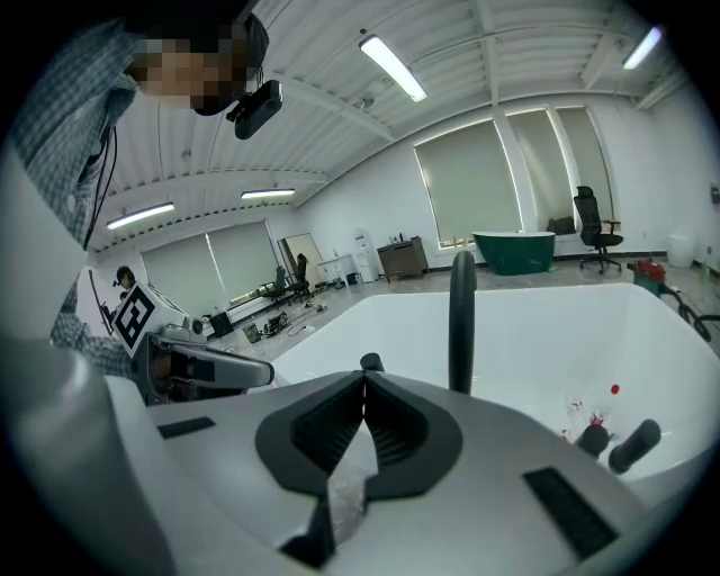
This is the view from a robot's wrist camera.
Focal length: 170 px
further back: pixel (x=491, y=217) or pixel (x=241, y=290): Pixel (x=241, y=290)
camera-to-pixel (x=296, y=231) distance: 5.1 m
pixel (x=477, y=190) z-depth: 2.5 m
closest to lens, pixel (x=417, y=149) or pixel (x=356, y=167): Pixel (x=417, y=149)
